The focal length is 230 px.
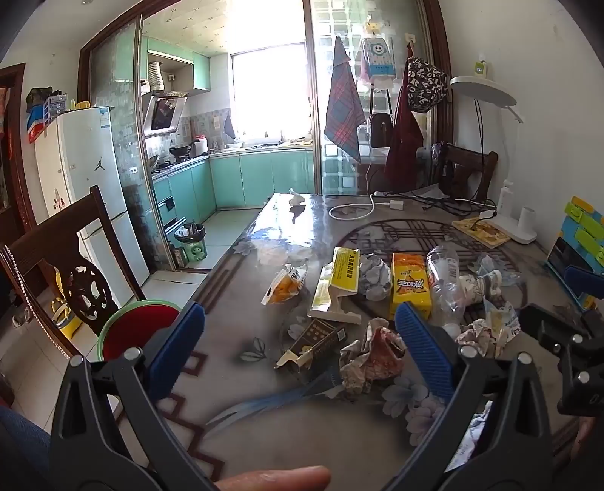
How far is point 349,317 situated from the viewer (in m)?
0.283

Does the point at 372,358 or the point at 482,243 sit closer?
the point at 372,358

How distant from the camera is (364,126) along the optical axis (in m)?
1.108

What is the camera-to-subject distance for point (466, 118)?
31.70 inches

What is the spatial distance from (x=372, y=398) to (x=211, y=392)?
7.11 inches

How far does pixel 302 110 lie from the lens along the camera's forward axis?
2789 millimetres

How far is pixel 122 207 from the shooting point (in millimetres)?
1371

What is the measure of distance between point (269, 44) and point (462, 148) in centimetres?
303.7

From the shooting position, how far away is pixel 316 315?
0.295 metres

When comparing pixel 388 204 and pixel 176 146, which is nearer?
pixel 388 204

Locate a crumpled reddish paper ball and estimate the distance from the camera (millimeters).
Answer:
(372,357), 215 millimeters

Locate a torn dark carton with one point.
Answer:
[315, 342]

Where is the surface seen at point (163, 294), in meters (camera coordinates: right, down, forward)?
(-1.036, 0.435, 1.497)

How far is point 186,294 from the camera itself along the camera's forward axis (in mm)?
1510

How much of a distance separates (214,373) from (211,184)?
2.954 metres

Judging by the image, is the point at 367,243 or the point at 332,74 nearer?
the point at 367,243

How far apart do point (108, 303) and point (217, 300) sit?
0.485 meters

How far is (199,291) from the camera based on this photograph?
1.250ft

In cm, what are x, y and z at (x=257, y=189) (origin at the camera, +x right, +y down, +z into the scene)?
(-54.7, -60.6, 286.0)
